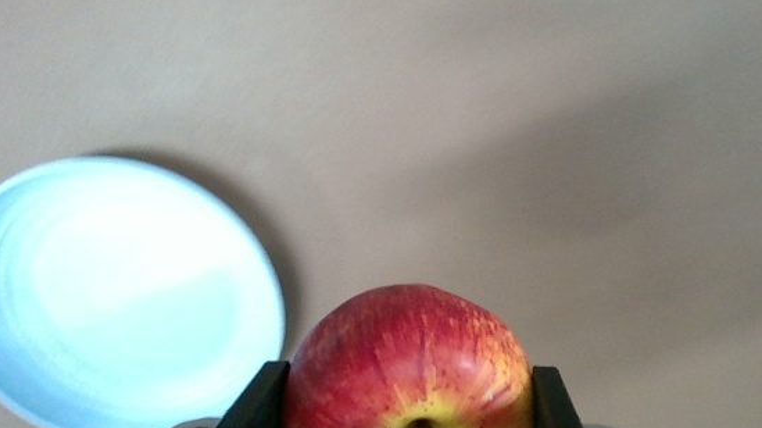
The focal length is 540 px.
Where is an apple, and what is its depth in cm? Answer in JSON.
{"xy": [407, 406], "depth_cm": 13.0}
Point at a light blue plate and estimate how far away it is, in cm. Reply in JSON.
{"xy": [139, 298], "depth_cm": 34.9}
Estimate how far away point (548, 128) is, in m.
0.341
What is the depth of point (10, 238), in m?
0.326
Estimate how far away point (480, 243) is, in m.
0.360
